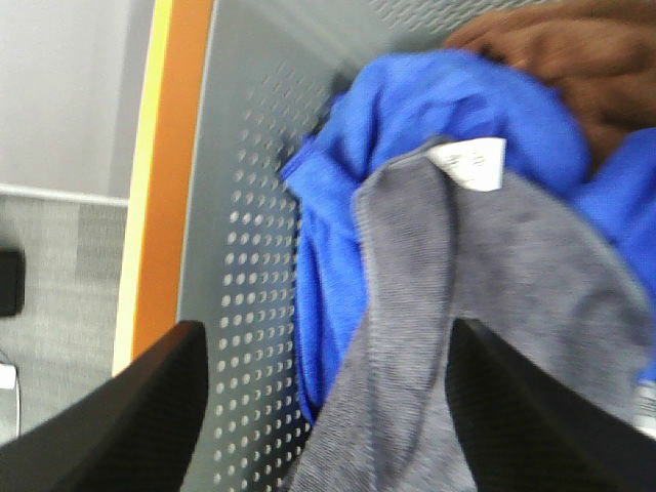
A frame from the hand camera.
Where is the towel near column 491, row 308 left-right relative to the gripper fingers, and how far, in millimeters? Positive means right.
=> 80
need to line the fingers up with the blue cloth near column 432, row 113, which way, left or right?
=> right
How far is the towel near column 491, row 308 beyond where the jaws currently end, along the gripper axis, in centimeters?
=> 10.7
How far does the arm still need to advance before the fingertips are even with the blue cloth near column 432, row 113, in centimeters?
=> 16.9
